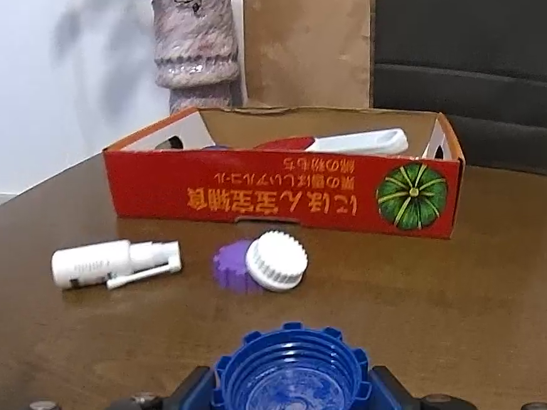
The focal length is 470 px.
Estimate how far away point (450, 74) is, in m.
0.542
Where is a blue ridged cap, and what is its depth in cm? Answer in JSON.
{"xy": [291, 395], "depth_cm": 14.2}
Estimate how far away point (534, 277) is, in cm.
32.4
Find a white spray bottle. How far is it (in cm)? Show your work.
Location: (115, 263)
Opposite edges: (113, 241), (119, 286)
Size in the image = √((119 - 113)² + (286 - 241)²) = 45 px
True size ≈ 3.3 cm
Depth = focal length × true size / size in the image = 470 × 3.3 / 45 = 34.5 cm
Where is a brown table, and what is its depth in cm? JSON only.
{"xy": [542, 348], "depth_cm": 25.3}
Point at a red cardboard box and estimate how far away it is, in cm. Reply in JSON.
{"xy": [285, 197], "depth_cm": 39.6}
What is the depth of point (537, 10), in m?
0.464
